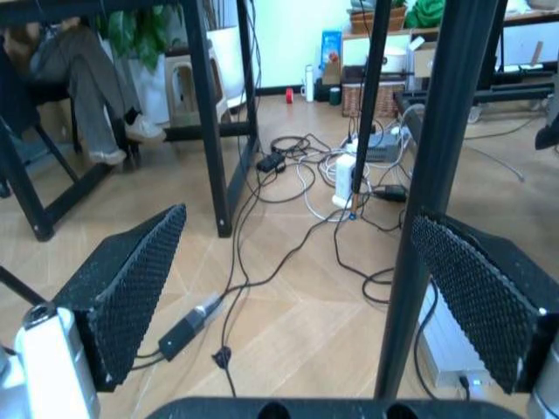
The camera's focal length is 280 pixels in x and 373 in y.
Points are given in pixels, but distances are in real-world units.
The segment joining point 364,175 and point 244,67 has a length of 31.3 inches.
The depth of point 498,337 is 3.1 inches.
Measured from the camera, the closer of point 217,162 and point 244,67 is point 217,162.
